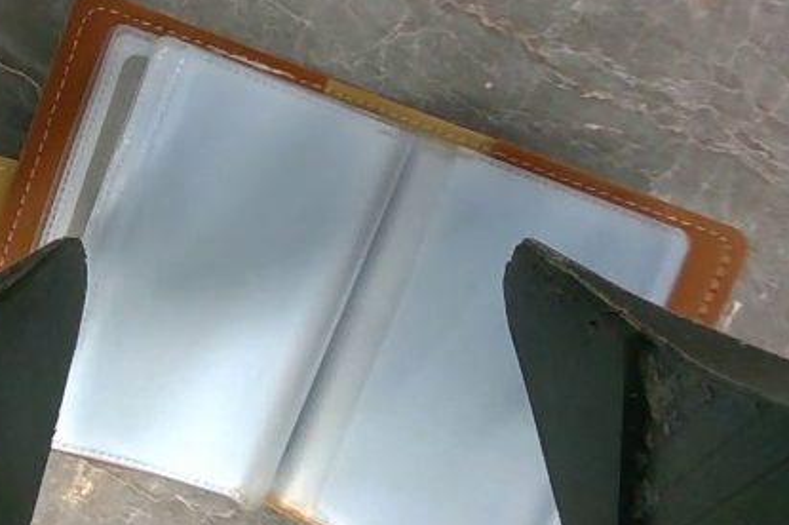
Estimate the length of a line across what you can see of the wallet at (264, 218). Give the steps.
Physical size ≈ 10.0 cm
Endpoints: (160, 474), (323, 74)
Apparent size = sqrt((323 - 160)^2 + (474 - 74)^2) = 432 px
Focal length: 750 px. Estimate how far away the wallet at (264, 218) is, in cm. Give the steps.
Depth = focal length * physical size / apparent size = 750 * 10.0 / 432 = 17.4 cm
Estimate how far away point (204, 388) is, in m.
0.17
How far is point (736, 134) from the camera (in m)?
0.19
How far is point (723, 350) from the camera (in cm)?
8.9
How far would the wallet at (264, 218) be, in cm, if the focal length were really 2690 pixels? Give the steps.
Depth = focal length * physical size / apparent size = 2690 * 10.0 / 432 = 62.3 cm
